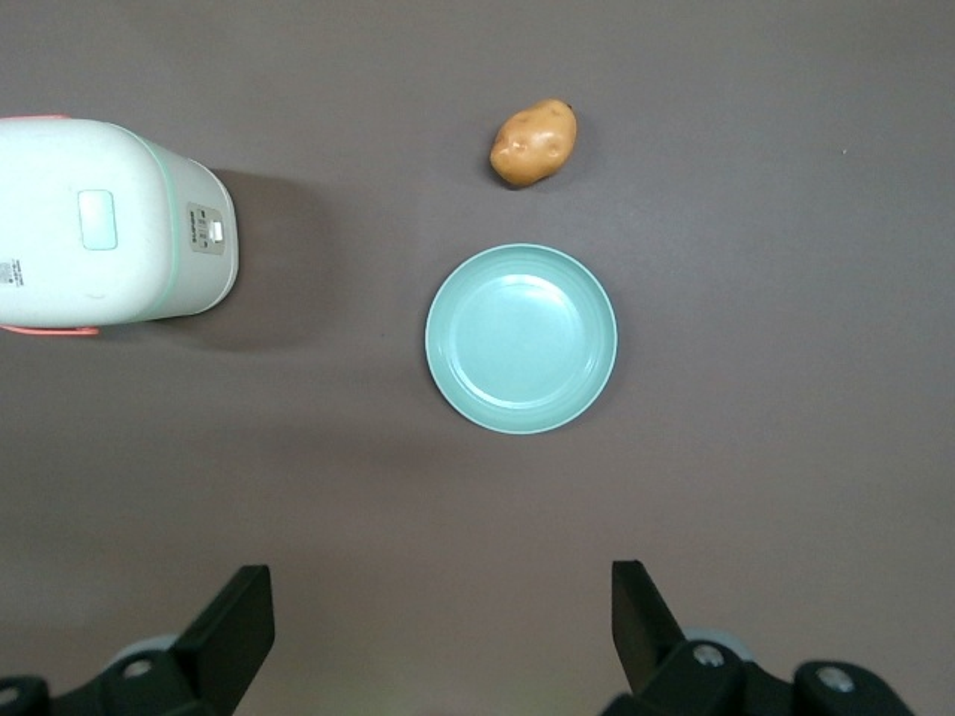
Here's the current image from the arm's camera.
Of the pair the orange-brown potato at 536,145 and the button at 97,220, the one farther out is the orange-brown potato.
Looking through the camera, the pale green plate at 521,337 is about 614 mm away.
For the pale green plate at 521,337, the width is 200 mm.
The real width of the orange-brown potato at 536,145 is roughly 92 mm.
